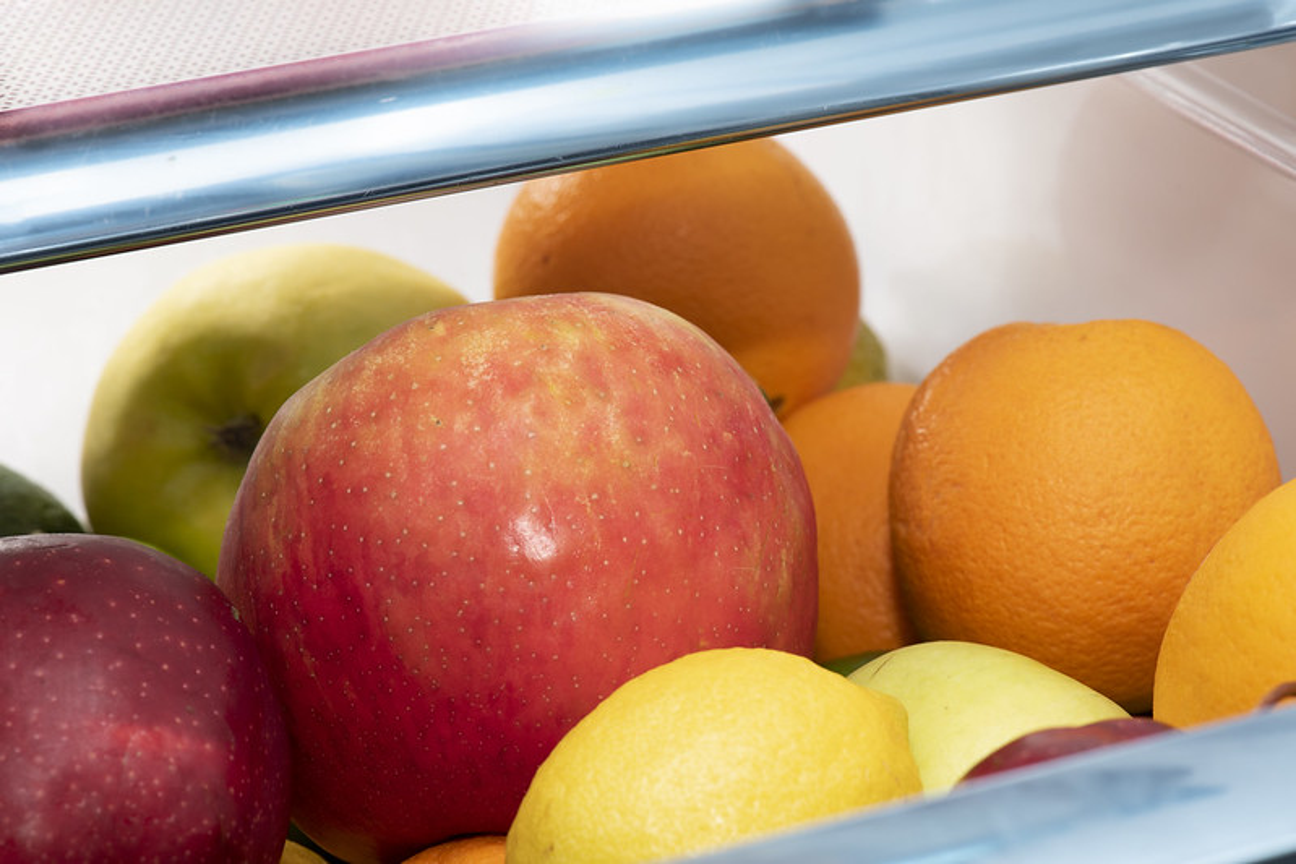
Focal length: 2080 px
So how long's the green fruit at (227, 383) (centimeters)?
8.8 cm
Which has the larger distance to the camera, the green fruit at (227, 383) or the orange at (1072, 491)?
The green fruit
Judging by the image, how wide do you think the orange at (1072, 491) is (centimeters)?
7.6 cm
